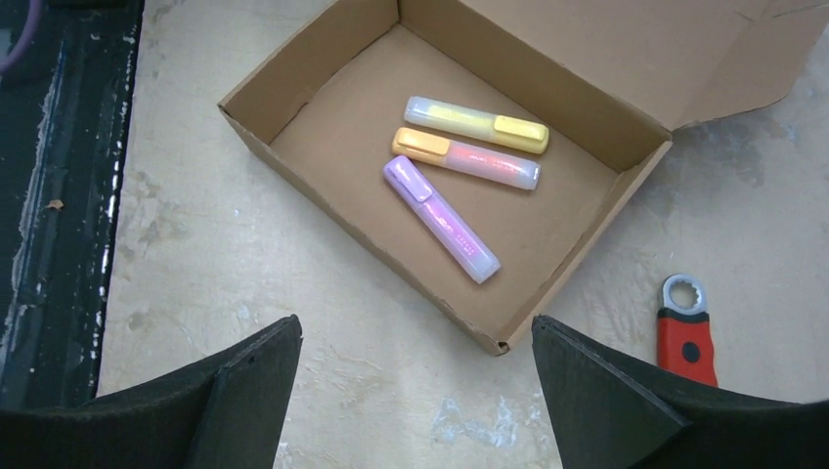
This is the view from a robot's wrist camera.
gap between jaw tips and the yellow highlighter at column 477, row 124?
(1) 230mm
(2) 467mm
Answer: 1
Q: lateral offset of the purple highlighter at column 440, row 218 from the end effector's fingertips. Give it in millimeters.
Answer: 15mm right
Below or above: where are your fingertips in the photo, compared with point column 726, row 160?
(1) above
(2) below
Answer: 2
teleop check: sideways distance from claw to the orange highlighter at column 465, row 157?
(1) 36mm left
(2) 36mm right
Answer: 2
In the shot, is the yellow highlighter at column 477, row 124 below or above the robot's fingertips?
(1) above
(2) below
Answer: 1
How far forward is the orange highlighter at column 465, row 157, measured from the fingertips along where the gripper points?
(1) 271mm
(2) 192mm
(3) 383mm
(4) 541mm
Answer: 2
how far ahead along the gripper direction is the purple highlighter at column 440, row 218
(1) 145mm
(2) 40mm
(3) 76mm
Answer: 1
